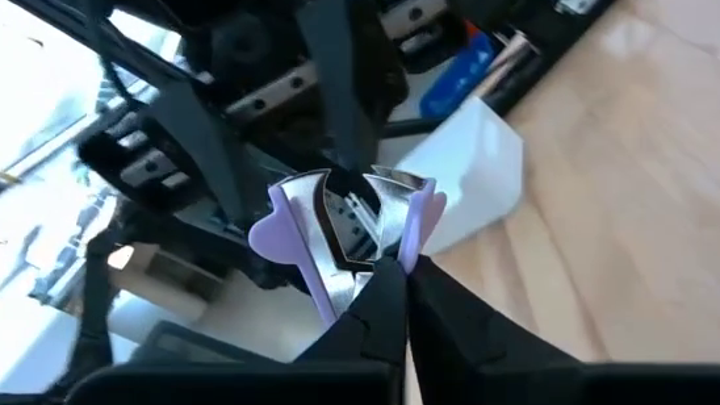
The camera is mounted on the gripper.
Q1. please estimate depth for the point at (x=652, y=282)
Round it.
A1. Estimated at 29 cm.

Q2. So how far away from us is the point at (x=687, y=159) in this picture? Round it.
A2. Maybe 32 cm.

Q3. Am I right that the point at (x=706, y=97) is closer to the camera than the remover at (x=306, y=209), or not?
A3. No

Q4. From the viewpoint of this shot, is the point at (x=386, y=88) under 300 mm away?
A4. Yes

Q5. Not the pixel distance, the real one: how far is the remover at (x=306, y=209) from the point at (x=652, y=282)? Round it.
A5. Somewhere around 28 cm.

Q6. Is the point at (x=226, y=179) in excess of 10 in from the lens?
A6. No

